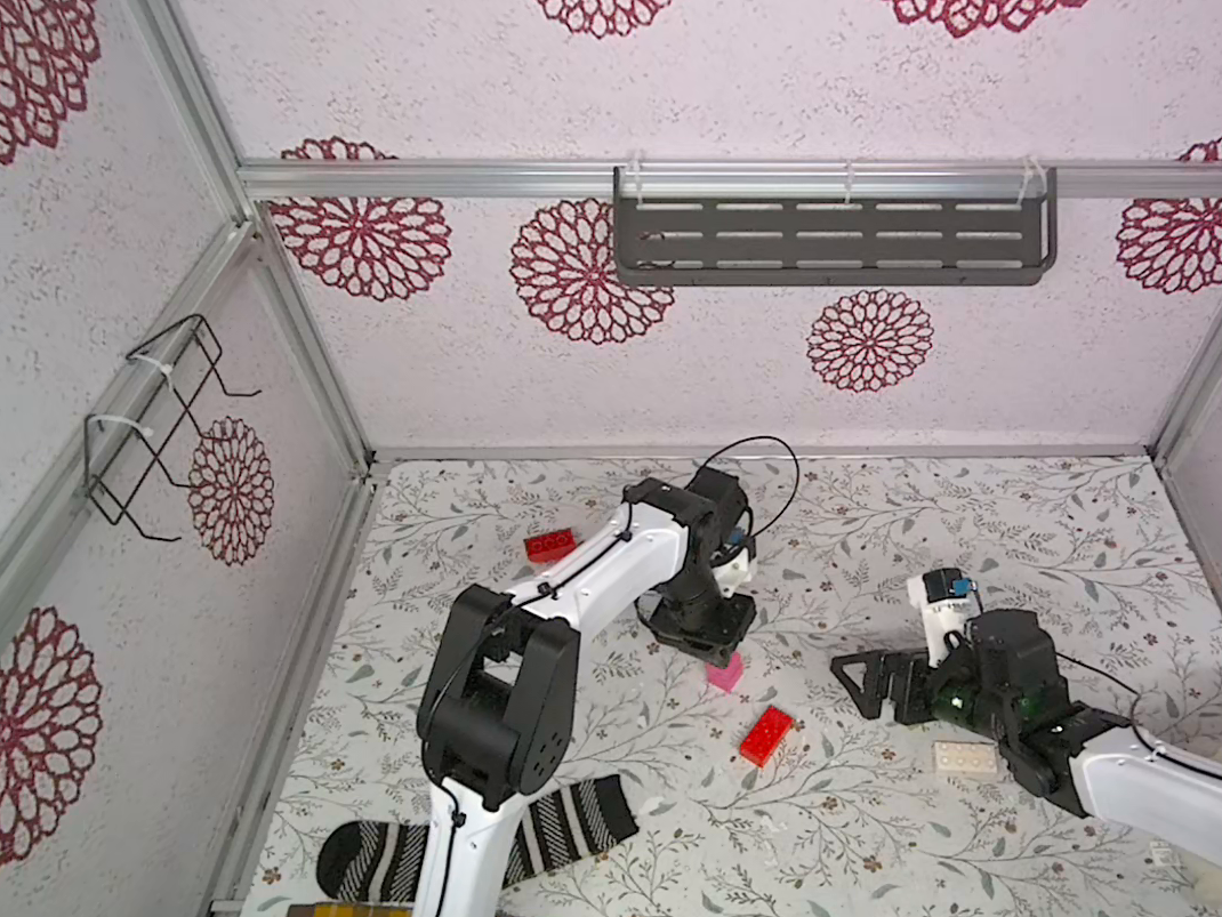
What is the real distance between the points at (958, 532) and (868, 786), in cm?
39.4
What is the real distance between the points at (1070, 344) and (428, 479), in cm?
90.9
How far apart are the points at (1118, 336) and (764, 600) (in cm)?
59.7
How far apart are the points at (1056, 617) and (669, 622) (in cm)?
51.6
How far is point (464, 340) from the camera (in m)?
1.132
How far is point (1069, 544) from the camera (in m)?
1.137
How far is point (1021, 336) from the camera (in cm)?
114.5
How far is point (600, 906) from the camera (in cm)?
84.2
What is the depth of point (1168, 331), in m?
1.133
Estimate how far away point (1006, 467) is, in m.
1.233
